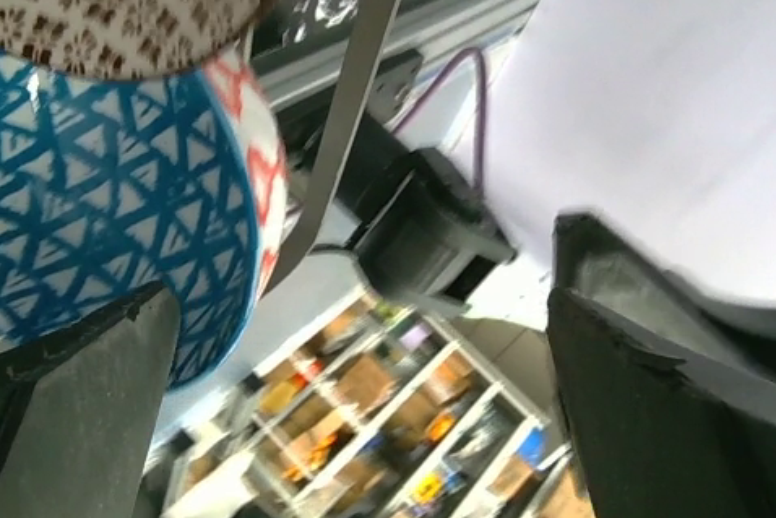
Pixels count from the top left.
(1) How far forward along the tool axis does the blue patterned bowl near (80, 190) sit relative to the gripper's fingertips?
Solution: approx. 0.040 m
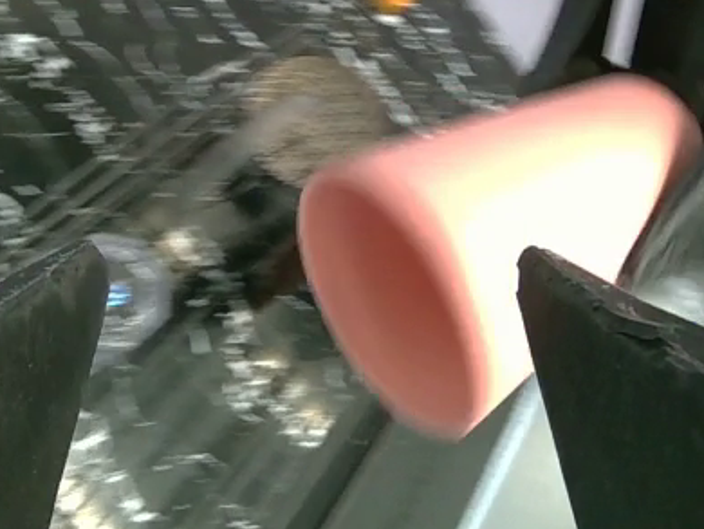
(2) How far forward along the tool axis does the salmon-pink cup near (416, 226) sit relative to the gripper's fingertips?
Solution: approx. 0.032 m
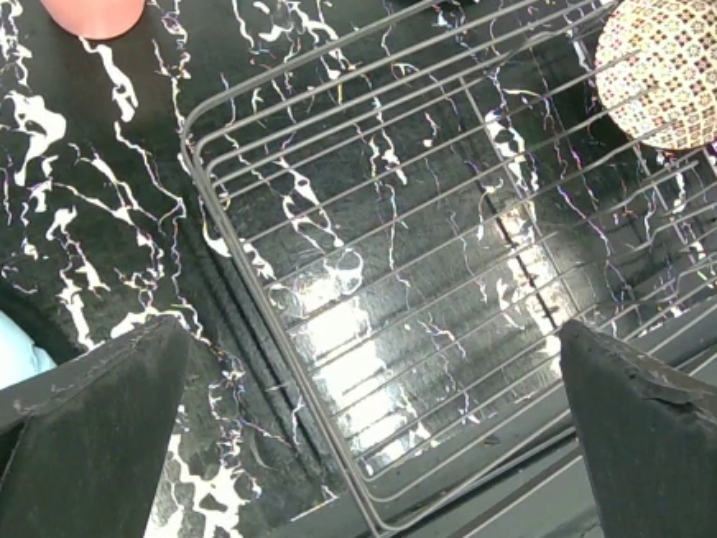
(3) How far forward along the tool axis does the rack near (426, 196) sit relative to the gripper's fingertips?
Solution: approx. 0.242 m
